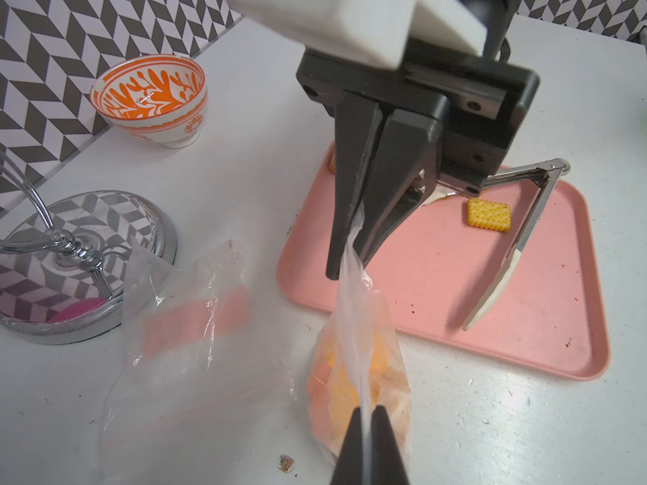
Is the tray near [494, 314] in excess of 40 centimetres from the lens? no
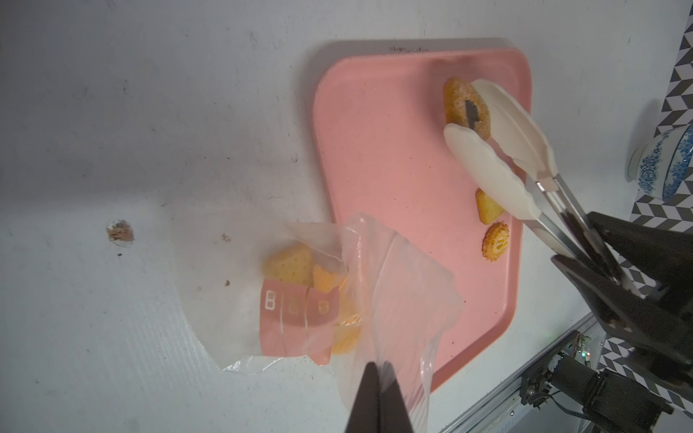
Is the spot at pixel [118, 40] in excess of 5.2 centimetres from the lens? yes
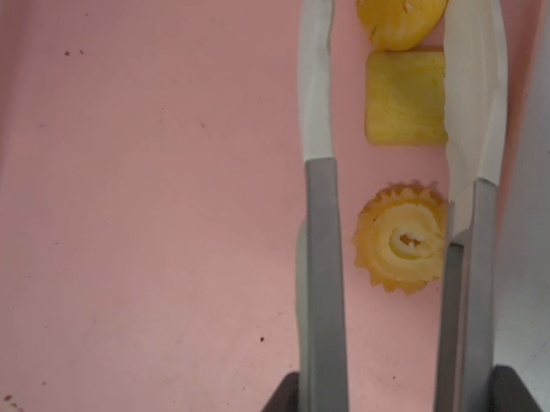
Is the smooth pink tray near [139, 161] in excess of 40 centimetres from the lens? no
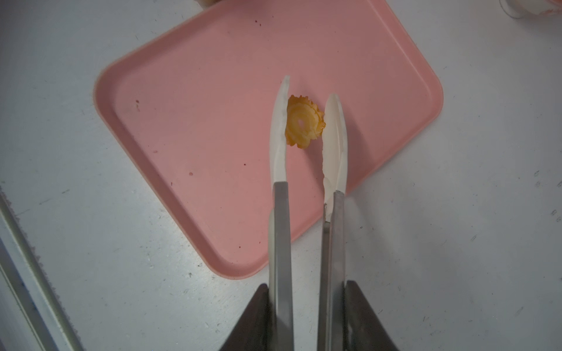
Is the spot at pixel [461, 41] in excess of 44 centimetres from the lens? no
